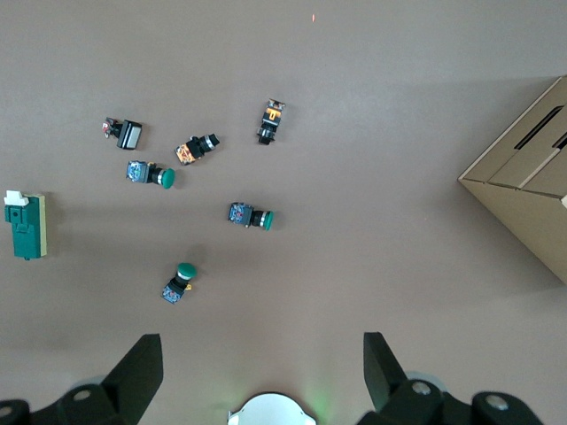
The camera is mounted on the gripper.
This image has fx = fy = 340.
[request] Compute the depth of the load switch at pixel column 26, row 226 in camera coordinates. [centimetres] Round it. Say it as you would aloud.
[reply] Sixty-three centimetres
[request] what is distance between the surface at column 373, row 267 and the surface at column 216, row 398
[centimetres] Round it. Say it as you would aloud.
[reply] Forty-four centimetres
[request] Between the load switch at pixel column 26, row 226 and the surface at column 245, row 350, what's the distance (centimetres)? Round it. Say it as you would aloud.
[reply] Forty-eight centimetres
